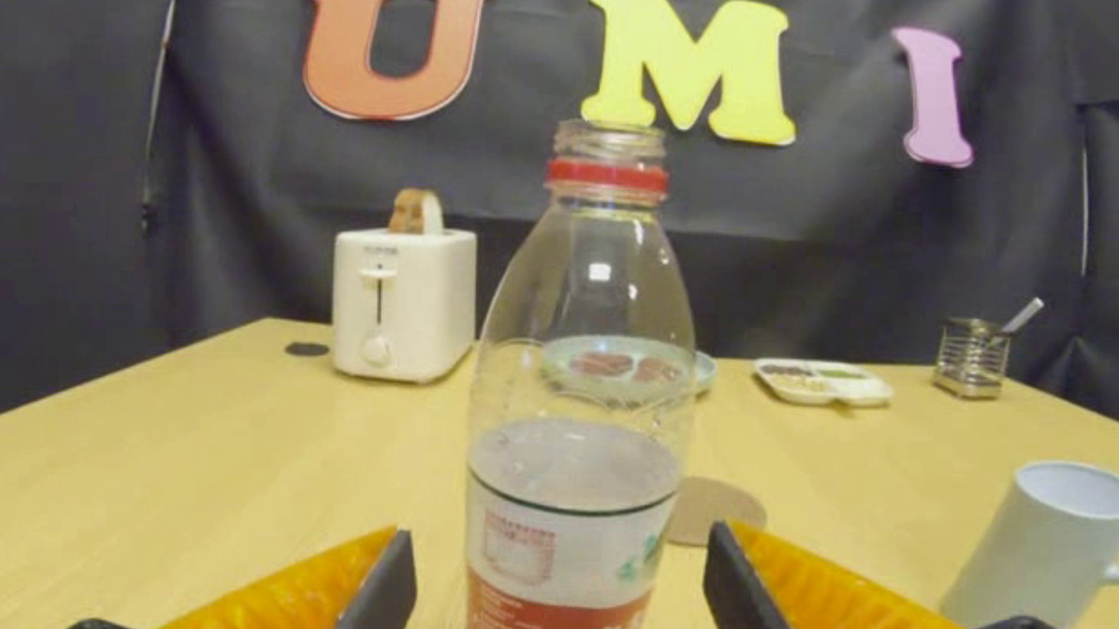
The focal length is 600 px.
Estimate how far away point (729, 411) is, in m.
0.566
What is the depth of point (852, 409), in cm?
58.7
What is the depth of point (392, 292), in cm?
56.6
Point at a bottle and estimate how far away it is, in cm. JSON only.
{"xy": [587, 341], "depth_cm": 14.3}
